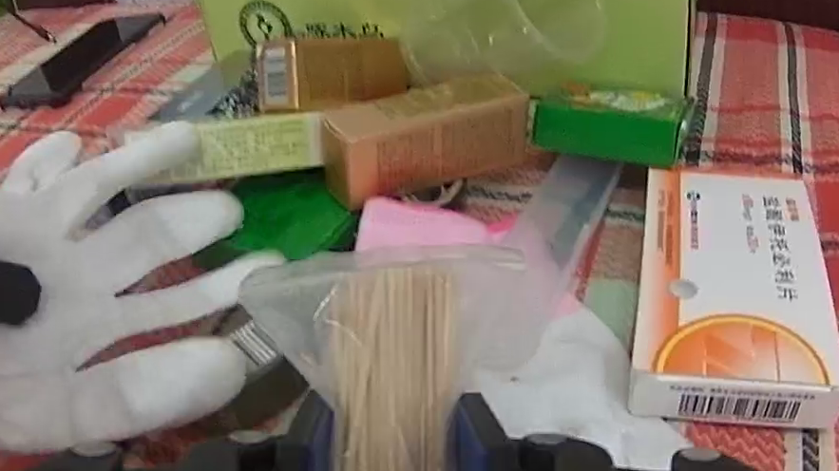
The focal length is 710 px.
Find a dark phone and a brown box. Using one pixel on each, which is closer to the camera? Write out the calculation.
Dark phone: at (65, 73), depth ≈ 45.8 cm
Brown box: at (424, 137), depth ≈ 25.9 cm
Compare the depths: 25.9 < 45.8
Closer to the camera: brown box
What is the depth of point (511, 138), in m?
0.28
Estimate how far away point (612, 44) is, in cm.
30.7
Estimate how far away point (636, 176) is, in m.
0.29
